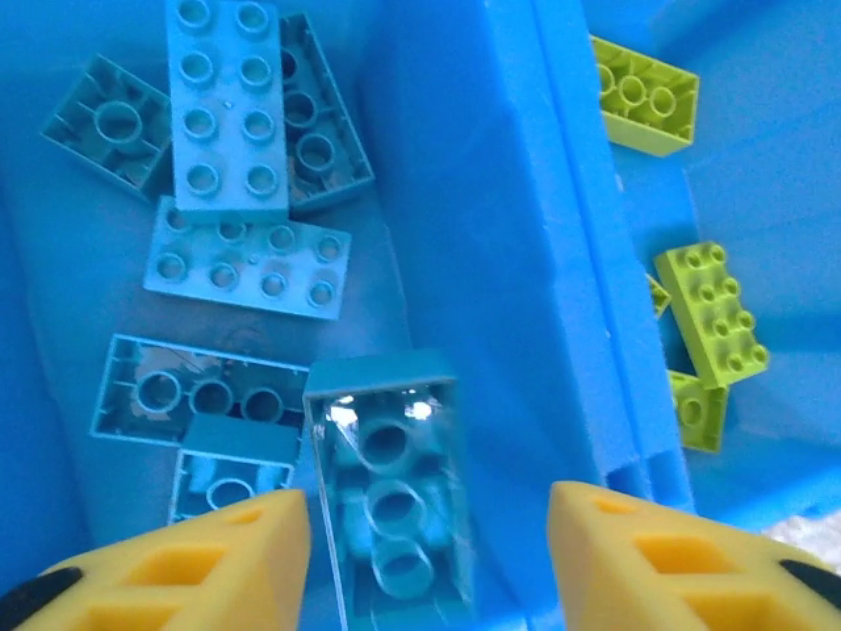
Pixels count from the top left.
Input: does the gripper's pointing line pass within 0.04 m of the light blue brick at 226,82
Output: no
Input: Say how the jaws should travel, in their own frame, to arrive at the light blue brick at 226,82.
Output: 0.059 m left, then 0.070 m up, then 0.098 m forward
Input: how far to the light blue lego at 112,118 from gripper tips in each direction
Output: 0.104 m left, then 0.059 m up, then 0.113 m forward
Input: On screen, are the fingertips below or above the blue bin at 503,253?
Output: below
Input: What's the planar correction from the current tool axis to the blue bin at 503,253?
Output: 0.018 m right, then 0.034 m up
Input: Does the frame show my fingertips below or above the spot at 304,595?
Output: above
